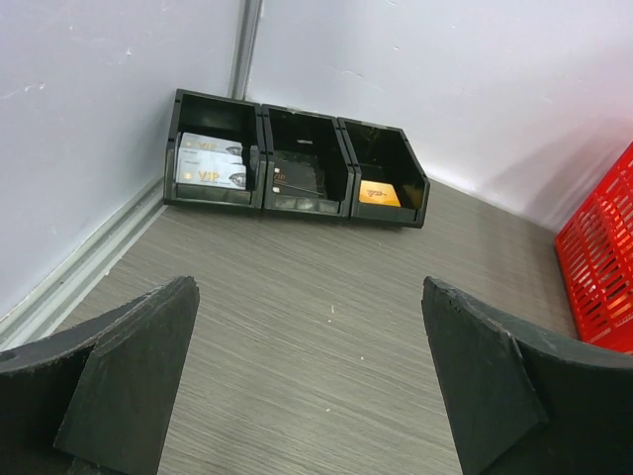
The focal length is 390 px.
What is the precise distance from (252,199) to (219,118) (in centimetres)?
16.7

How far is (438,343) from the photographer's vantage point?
0.428 ft

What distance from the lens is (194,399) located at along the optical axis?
350 millimetres

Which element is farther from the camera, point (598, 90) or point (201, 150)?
point (598, 90)

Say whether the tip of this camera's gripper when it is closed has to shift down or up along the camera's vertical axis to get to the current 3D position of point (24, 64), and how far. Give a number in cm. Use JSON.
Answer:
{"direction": "up", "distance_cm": 15.6}

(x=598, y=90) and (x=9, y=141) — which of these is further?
(x=598, y=90)

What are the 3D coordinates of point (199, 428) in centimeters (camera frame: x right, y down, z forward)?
(-10.3, 16.5, 33.5)

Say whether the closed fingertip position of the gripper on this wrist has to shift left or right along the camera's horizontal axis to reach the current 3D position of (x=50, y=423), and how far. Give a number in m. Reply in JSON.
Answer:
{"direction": "left", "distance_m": 0.043}

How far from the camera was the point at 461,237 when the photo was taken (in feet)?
2.061

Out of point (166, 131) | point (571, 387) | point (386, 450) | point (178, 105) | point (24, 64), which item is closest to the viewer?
point (571, 387)

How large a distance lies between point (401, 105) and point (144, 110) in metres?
0.426

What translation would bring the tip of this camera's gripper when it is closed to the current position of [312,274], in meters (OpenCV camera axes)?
(-0.003, 0.025, 0.338)

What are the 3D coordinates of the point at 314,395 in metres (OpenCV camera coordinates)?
(-0.003, 0.154, 0.384)

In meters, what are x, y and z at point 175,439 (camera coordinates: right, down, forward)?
(-0.120, 0.169, 0.324)

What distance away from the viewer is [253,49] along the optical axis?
0.696m

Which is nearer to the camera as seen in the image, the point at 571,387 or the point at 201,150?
the point at 571,387

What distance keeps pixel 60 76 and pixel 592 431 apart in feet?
1.409

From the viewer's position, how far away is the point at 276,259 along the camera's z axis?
0.487 m

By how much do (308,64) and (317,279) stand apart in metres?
0.416

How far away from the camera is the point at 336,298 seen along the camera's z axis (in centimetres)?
47.3

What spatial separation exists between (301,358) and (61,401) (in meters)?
0.352

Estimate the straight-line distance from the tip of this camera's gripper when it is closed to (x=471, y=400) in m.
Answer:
0.068

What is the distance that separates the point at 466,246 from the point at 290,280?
0.307m

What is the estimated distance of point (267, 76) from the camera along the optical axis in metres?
0.723

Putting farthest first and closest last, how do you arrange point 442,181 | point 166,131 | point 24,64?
point 442,181, point 166,131, point 24,64

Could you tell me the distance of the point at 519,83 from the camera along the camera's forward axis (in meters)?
0.615

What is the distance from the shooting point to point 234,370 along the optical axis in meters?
0.379
